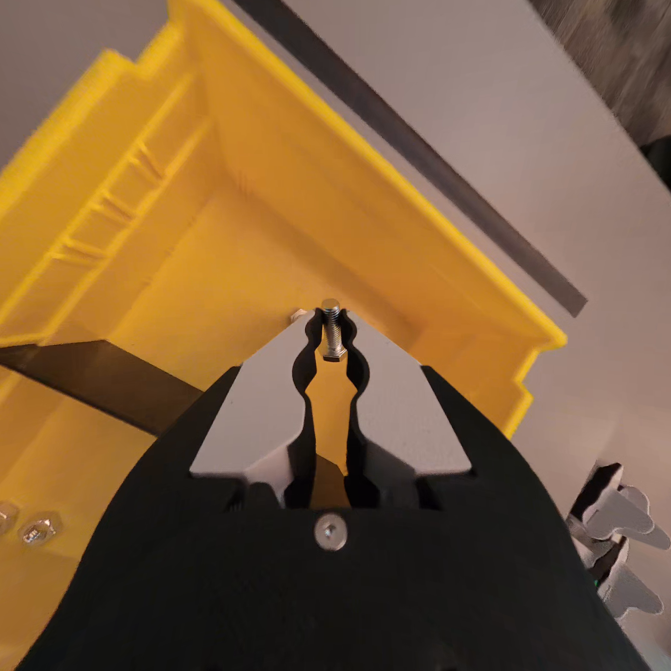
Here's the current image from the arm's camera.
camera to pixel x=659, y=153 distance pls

1.177 m

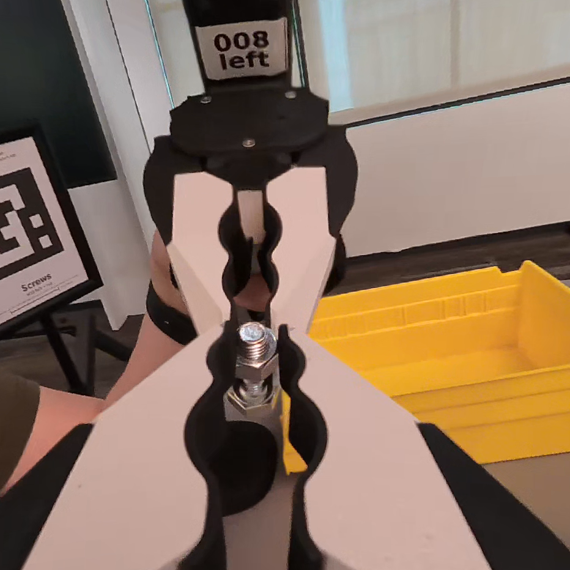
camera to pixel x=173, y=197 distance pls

0.210 m

